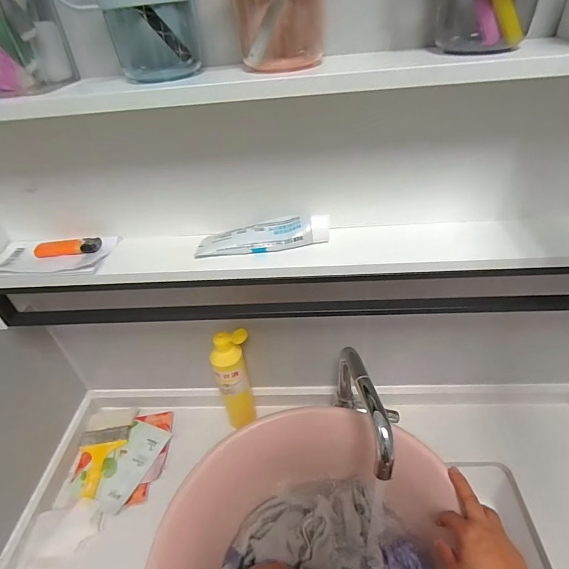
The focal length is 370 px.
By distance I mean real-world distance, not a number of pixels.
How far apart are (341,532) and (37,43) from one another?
29.05 inches

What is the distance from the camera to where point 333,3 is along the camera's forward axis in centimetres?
38.8

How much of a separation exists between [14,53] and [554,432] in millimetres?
936

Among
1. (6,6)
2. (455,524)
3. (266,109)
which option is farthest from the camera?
(266,109)

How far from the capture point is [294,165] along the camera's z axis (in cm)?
60.6

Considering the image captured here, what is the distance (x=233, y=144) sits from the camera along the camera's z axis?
591mm

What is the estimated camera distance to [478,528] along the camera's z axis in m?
0.434

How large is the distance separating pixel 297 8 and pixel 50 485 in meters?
0.795

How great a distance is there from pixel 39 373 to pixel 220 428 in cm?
34.9

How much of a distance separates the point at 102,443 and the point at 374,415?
53.7 cm

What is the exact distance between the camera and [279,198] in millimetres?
639

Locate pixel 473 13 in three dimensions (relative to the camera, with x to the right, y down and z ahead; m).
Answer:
(0.160, -0.230, 0.317)

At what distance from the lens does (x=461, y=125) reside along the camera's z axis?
46.5 cm

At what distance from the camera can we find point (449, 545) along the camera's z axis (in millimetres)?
456

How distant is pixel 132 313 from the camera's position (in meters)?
0.585

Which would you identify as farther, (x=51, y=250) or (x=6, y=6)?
(x=51, y=250)

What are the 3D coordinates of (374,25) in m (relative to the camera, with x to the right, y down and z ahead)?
(0.091, -0.262, 0.377)

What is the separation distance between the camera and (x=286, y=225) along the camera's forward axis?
461mm

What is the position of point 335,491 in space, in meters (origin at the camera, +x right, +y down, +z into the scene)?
(0.089, 0.358, 0.645)

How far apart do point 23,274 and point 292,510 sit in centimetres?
55.7

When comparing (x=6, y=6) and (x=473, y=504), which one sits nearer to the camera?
(x=6, y=6)

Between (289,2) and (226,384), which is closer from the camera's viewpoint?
(289,2)

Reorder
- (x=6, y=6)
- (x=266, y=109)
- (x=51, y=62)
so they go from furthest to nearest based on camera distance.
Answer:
(x=266, y=109) → (x=51, y=62) → (x=6, y=6)
